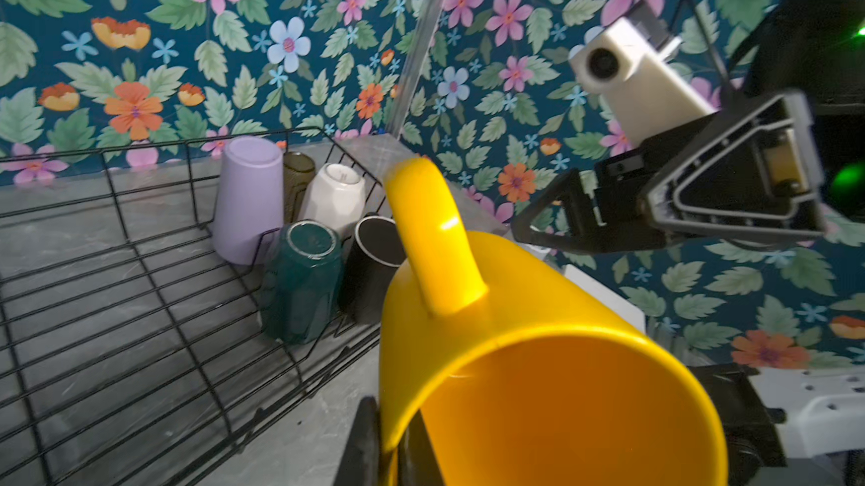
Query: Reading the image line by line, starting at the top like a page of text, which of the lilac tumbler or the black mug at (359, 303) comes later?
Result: The black mug.
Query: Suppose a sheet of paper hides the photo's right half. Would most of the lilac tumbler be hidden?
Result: No.
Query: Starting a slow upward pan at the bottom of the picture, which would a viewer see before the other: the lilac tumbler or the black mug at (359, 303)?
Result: The black mug.
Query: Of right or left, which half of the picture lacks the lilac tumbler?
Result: Right.
